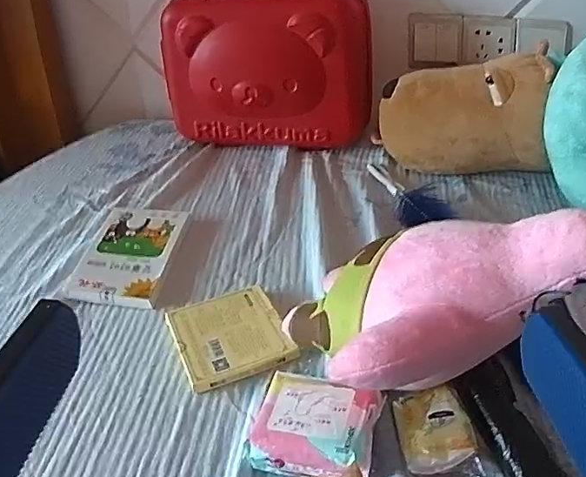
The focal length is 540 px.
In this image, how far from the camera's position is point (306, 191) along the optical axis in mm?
697

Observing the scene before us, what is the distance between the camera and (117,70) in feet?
3.028

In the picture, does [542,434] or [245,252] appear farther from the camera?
[245,252]

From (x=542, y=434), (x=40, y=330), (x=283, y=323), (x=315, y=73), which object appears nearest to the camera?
(x=40, y=330)

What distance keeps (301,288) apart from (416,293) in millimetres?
214

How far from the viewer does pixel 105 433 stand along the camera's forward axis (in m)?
0.419

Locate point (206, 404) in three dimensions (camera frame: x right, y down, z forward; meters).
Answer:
(-0.073, 0.144, 0.444)

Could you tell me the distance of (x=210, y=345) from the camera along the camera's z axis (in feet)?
1.583

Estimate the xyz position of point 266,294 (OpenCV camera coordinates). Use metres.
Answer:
(-0.027, 0.058, 0.552)

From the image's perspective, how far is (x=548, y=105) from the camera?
0.557m

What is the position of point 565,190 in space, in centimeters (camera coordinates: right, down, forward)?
(31.2, -4.6, 55.9)

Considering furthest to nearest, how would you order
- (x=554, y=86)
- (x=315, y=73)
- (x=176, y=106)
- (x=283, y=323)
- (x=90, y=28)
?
1. (x=90, y=28)
2. (x=176, y=106)
3. (x=315, y=73)
4. (x=554, y=86)
5. (x=283, y=323)

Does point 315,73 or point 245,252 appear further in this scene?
point 315,73

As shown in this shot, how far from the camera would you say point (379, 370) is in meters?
0.322

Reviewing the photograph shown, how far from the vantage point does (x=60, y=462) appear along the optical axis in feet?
1.285

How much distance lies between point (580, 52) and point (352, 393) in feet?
1.496

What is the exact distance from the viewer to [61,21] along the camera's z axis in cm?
88.1

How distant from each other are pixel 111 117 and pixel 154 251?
0.501 meters

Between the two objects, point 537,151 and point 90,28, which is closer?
point 537,151

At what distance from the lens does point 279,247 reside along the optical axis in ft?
2.005

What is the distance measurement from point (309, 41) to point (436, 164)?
23.2cm

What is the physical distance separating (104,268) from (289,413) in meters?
0.298

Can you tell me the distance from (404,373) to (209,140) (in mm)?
564
